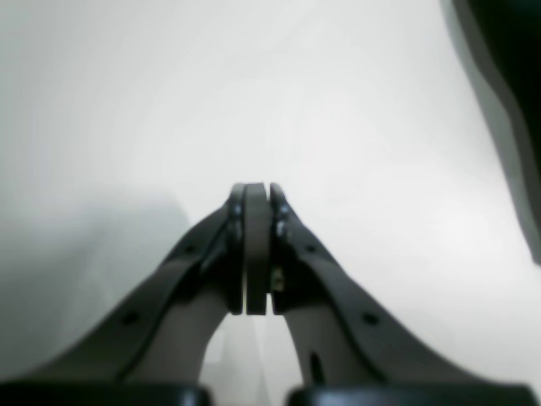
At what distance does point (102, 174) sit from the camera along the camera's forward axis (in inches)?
6.63

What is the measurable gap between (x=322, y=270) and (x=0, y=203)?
7.42 inches

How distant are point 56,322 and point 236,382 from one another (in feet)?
0.335

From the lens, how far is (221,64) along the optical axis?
17.6 cm

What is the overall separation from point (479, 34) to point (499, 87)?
3.3cm

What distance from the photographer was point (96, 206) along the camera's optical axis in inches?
6.54

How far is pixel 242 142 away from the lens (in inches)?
6.81

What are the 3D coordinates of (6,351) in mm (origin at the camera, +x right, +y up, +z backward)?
(-143, -80, -155)

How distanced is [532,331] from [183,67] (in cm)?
23.8

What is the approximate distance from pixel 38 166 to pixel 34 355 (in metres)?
0.104

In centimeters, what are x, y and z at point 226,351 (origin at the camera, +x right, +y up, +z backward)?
(-2.4, -8.1, -16.5)

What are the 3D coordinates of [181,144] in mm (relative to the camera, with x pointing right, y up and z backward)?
(-50, 33, -171)

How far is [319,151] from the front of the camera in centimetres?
17.5

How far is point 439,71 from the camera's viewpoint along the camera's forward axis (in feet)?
0.583

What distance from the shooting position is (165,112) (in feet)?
0.566

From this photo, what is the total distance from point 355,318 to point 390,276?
0.383 ft

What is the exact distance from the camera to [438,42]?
17.8 centimetres

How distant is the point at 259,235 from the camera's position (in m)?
0.097
